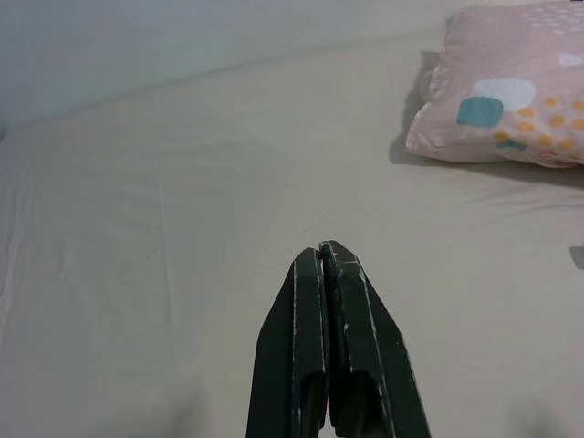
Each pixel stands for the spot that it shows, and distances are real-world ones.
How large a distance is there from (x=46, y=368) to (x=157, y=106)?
0.547m

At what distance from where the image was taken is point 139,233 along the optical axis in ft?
1.774

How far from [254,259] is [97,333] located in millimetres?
205

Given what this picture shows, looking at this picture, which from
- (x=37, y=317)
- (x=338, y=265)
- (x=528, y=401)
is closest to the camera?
(x=338, y=265)

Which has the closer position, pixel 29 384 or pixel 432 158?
pixel 29 384

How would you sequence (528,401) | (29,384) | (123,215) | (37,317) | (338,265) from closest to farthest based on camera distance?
(338,265), (528,401), (29,384), (37,317), (123,215)

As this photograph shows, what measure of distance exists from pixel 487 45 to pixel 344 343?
0.578m

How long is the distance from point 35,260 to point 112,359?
0.235 meters

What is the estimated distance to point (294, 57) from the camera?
32.84 inches

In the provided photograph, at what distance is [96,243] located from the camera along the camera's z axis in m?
0.544

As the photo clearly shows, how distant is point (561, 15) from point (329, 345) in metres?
0.660

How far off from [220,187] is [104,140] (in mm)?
340

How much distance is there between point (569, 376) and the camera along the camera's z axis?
34.2 centimetres

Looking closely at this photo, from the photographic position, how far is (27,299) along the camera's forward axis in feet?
1.622

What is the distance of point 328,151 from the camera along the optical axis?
58.8 centimetres

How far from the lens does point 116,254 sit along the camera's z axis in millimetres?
523

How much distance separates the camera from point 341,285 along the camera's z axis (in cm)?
8.0

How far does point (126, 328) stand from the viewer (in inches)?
17.33

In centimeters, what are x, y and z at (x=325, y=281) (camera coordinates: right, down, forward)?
(0.7, 1.5, 8.9)

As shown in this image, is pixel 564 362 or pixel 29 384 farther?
pixel 29 384

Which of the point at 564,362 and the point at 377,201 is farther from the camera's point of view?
the point at 377,201

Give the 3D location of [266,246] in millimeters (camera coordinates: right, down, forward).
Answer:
(-37, 38, 481)

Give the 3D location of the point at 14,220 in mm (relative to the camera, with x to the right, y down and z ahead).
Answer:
(-466, 5, 615)
